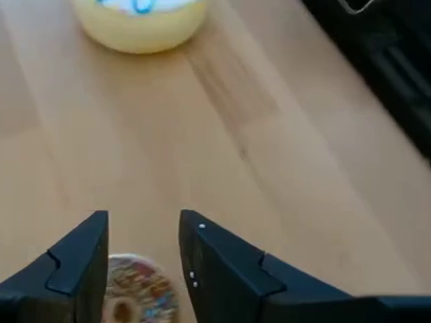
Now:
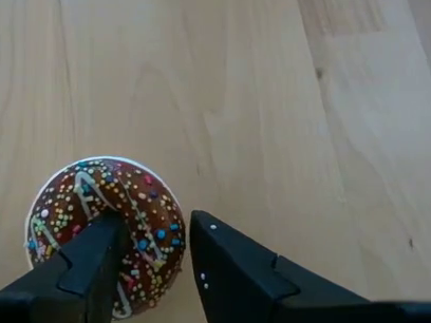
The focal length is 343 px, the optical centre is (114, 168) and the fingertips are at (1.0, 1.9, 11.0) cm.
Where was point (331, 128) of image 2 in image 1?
[263, 192]
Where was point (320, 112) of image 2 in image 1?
[252, 183]
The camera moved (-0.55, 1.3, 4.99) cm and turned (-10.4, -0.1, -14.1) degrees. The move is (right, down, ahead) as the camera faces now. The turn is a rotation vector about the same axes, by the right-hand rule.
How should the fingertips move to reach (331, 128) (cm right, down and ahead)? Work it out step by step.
In image 1: (263, 192)
Lens distortion: small
With the camera's turn undone = (263, 192) rotated by (10.4, 0.1, 14.1) degrees = (260, 166)
Shift in x = 260 - 331 = -71 px
Pixels from centre = 260 - 114 = 146 px
Depth = (focal length * move right - pixels from centre * move ahead) / shift = (343 * (-0.55) - 146 * 4.99) / (-71) = (-188.65 - 728.54) / (-71) = -917.19 / (-71) = 12.9 cm
Right of the camera = (x - centre x) * depth / focal length = (331 - 114) * 12.9 / 343 = 8.2 cm
Down from the camera = (y - centre y) * depth / focal length = (128 - 168) * 12.9 / 343 = -1.5 cm
From the fingertips = (right, down, depth) - fingertips = (8.2, -1.5, 12.9) - (1.0, 1.9, 11.0) = (7.2, -3.4, 1.9) cm
Between the fingers? no
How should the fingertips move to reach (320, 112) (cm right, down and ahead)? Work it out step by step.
In image 1: (252, 183)
Lens distortion: small
With the camera's turn undone = (252, 183) rotated by (10.4, 0.1, 14.1) degrees = (252, 155)
Shift in x = 252 - 320 = -68 px
Pixels from centre = 252 - 114 = 138 px
Depth = (focal length * move right - pixels from centre * move ahead) / shift = (343 * (-0.55) - 138 * 4.99) / (-68) = (-188.65 - 688.62) / (-68) = -877.27 / (-68) = 12.9 cm
Right of the camera = (x - centre x) * depth / focal length = (320 - 114) * 12.9 / 343 = 7.7 cm
Down from the camera = (y - centre y) * depth / focal length = (112 - 168) * 12.9 / 343 = -2.1 cm
From the fingertips = (right, down, depth) - fingertips = (7.7, -2.1, 12.9) - (1.0, 1.9, 11.0) = (6.7, -4.0, 1.9) cm
Between the fingers? no
